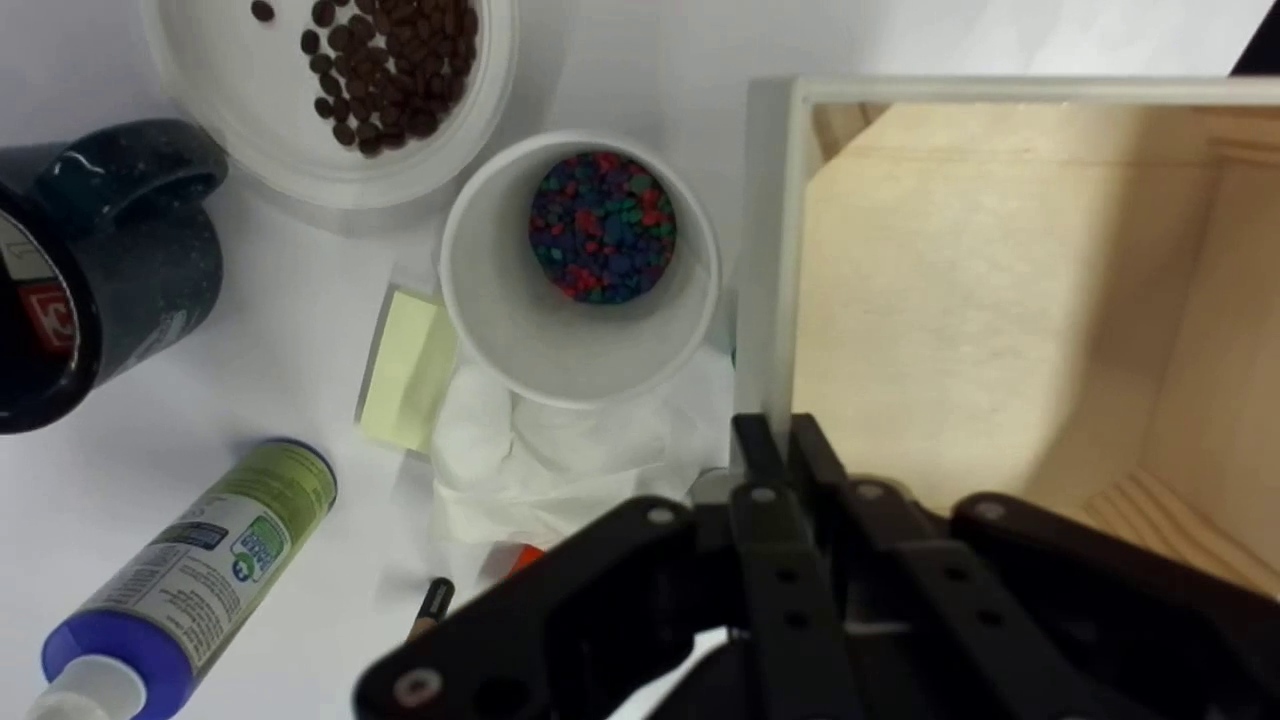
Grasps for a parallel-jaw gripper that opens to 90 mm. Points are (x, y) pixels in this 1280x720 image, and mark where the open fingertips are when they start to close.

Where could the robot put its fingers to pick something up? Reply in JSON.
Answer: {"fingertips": [[440, 229], [688, 136]]}

